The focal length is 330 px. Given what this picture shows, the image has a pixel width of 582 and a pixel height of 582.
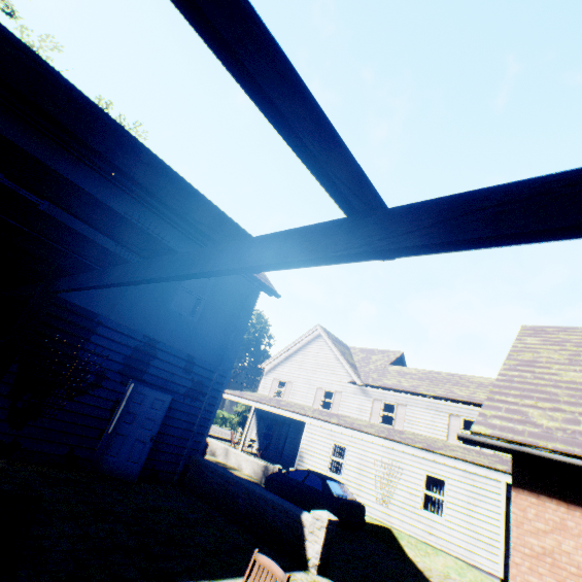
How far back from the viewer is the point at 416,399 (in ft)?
72.0

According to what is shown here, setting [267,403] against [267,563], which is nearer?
[267,563]

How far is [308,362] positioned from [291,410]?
25.8 feet

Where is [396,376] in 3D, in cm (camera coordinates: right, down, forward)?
(777, 626, 2474)

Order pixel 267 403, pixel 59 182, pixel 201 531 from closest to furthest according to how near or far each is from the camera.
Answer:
pixel 59 182 → pixel 201 531 → pixel 267 403

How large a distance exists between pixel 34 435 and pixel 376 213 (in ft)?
31.4

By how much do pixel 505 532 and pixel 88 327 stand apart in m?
16.5

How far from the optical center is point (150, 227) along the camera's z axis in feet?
31.7

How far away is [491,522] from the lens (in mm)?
13267

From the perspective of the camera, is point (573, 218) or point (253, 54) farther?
point (253, 54)

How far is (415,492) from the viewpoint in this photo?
15.3 meters

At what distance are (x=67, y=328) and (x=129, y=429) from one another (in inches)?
123

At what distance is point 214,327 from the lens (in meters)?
11.3

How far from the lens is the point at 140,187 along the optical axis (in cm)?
139

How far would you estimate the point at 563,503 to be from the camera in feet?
17.2

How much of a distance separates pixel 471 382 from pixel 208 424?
18.3 metres

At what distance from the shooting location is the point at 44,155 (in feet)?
25.5

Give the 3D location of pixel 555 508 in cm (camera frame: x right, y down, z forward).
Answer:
(410, 335, 529)

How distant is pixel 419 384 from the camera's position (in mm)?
22853

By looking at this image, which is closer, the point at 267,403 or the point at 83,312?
the point at 83,312

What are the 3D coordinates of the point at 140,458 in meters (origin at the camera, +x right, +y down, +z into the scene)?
(-3.93, 4.37, 8.82)

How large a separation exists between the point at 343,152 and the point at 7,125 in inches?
379

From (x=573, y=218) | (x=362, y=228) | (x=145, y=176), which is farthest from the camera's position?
(x=145, y=176)
